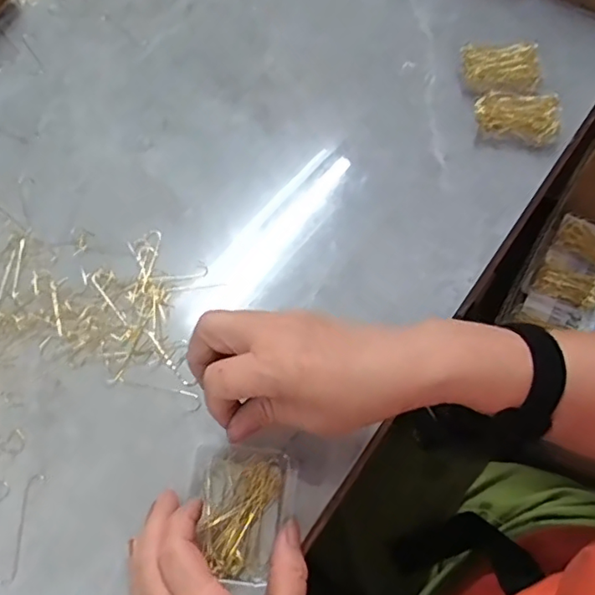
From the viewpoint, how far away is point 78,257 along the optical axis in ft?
1.494

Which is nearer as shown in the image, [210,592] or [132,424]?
[210,592]

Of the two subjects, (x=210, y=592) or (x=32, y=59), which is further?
(x=32, y=59)

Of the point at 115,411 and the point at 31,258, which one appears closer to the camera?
the point at 115,411

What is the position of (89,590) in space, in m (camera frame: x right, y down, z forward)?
(-0.123, 0.173, 0.331)

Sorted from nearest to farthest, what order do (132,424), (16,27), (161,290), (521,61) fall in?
(132,424), (161,290), (521,61), (16,27)

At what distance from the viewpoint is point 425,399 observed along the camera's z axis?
304mm

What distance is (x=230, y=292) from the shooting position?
0.435 m

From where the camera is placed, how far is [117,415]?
0.387 m

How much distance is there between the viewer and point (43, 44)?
602 millimetres

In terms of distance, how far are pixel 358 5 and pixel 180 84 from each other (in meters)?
0.230

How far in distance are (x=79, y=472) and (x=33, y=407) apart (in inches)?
2.29

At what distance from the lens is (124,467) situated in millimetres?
368

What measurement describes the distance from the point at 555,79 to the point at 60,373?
1.831 feet

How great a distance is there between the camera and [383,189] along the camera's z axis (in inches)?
19.35

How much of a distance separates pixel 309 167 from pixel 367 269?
12.1cm

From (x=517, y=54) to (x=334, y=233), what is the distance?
275mm

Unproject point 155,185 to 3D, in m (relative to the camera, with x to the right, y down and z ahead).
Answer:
(-0.122, -0.096, 0.495)

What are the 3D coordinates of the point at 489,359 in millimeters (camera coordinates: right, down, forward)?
(106, 34, 309)

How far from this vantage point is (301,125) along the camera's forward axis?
545 mm

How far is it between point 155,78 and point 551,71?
0.407m

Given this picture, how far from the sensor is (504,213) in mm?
482

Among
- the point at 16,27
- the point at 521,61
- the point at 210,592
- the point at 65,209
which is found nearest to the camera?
the point at 210,592
